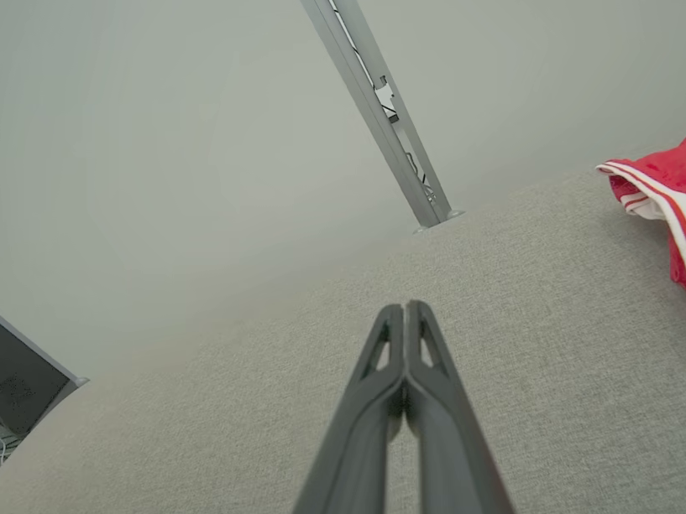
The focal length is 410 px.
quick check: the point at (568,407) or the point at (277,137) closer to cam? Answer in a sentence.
It looks like the point at (568,407) is nearer.
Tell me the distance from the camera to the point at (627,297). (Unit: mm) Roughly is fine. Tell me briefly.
Maybe 233 millimeters.
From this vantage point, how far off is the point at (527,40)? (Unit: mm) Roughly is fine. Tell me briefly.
About 611 millimeters from the camera.
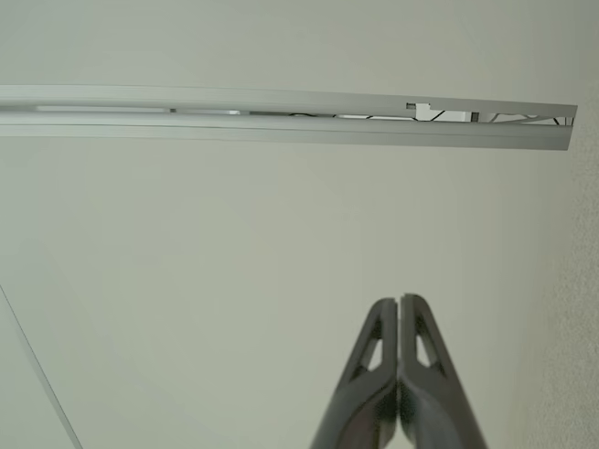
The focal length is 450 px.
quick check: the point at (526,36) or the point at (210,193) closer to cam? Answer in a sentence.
It looks like the point at (526,36) is nearer.
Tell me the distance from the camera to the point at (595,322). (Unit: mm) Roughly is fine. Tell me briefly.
Maybe 263 millimeters.
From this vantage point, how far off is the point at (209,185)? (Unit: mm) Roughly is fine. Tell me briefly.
About 808 millimeters from the camera.
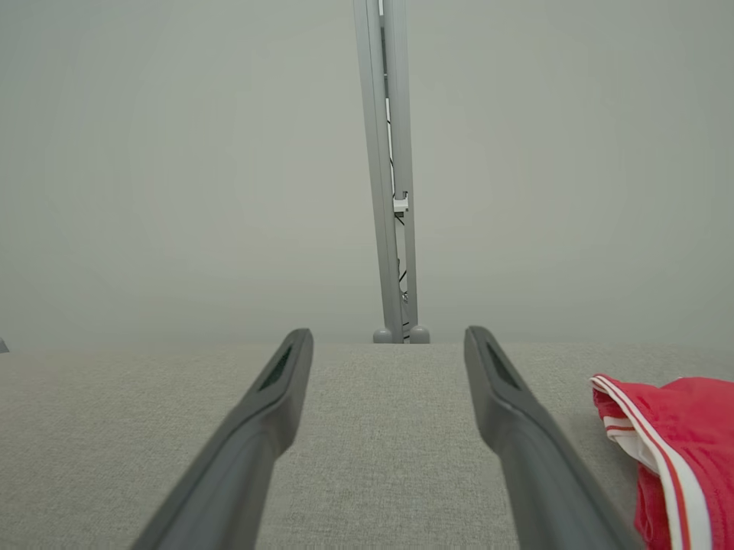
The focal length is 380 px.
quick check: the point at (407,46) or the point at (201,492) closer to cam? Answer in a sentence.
It looks like the point at (201,492) is nearer.
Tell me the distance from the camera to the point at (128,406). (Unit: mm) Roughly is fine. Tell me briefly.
Maybe 370 millimeters.
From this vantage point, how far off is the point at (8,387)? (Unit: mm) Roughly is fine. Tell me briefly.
About 451 millimeters from the camera.
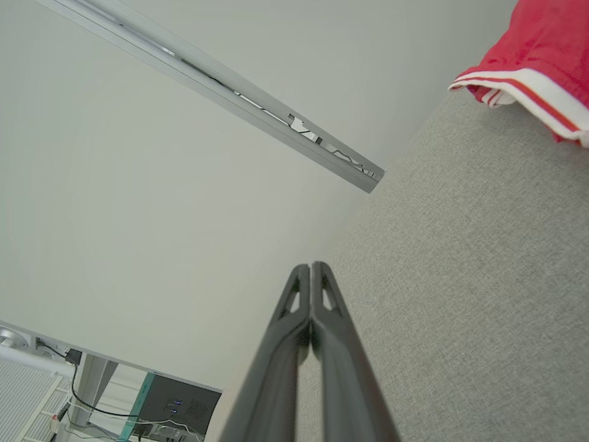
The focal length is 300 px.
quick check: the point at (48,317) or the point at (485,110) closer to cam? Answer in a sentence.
It looks like the point at (485,110) is nearer.
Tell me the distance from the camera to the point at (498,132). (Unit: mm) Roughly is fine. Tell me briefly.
Maybe 250 millimeters.
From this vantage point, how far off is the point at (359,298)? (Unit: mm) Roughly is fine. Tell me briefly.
About 310 millimeters from the camera.
